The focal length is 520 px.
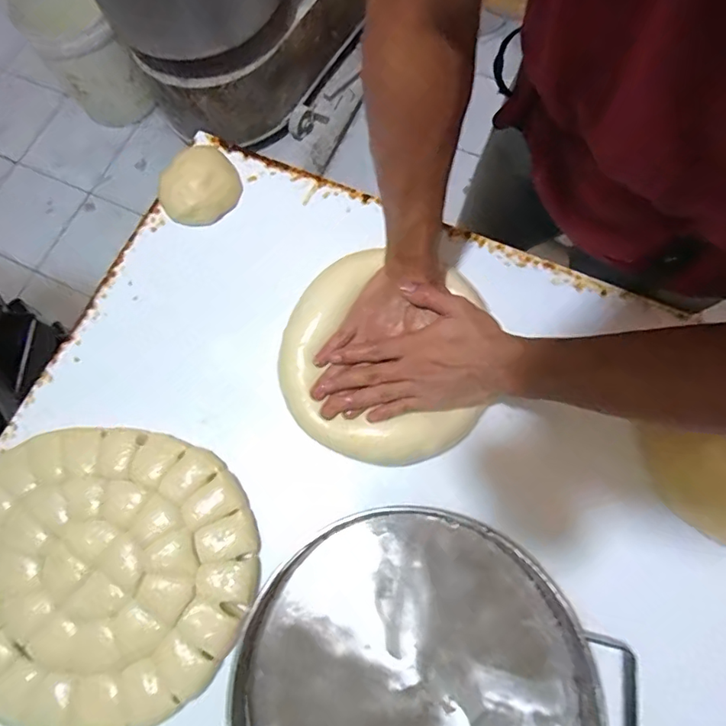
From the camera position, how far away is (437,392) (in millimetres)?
519

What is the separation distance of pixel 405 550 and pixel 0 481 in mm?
444

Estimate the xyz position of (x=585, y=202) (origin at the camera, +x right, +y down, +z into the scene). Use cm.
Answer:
(21.9, -16.0, 51.0)

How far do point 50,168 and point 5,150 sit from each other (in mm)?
154

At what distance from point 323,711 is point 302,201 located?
1.833ft

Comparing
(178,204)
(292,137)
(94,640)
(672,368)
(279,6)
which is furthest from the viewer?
(292,137)

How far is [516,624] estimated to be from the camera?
52.8 cm

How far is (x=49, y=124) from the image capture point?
1.608 metres

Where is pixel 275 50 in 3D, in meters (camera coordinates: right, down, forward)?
(-0.242, -0.859, 1.346)

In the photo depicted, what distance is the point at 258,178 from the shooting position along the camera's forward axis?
2.191ft

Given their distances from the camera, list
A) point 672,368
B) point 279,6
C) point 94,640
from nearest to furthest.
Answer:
point 672,368, point 94,640, point 279,6

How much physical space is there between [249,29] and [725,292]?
4.101 feet

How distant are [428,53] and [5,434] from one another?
595mm

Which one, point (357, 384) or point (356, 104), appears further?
point (356, 104)

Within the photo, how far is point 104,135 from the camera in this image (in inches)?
63.41

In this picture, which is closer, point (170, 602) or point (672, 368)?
point (672, 368)

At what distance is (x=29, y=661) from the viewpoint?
20.13 inches

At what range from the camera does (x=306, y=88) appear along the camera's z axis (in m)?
1.577

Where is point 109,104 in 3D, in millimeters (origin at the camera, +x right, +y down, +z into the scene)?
(-821, -835, 1581)

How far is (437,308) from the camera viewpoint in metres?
0.523

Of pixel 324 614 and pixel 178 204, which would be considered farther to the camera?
pixel 178 204

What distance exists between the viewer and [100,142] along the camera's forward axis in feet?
5.276

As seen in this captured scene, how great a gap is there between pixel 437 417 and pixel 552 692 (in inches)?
10.68
